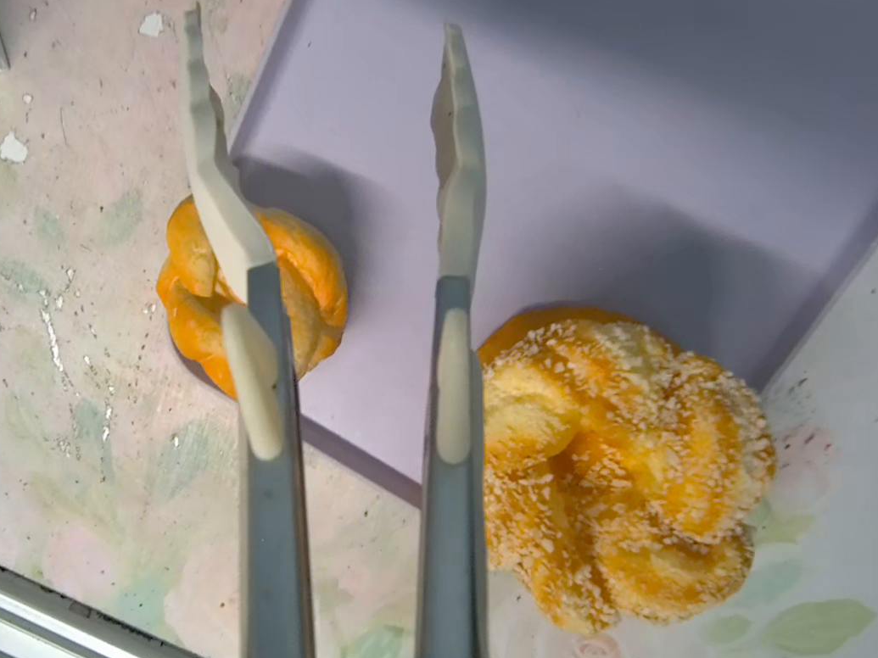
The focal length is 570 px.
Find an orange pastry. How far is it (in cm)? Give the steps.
Pixel: (626, 438)
Edges: (624, 317), (634, 614)
Size in the image = sqrt((634 - 624)^2 + (614 - 317)^2) = 297 px
Physical size ≈ 11.0 cm
Depth = focal length * physical size / size in the image = 570 * 11.0 / 297 = 21.1 cm
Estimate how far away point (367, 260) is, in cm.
28.3
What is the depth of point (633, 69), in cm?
25.2
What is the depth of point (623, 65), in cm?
25.1
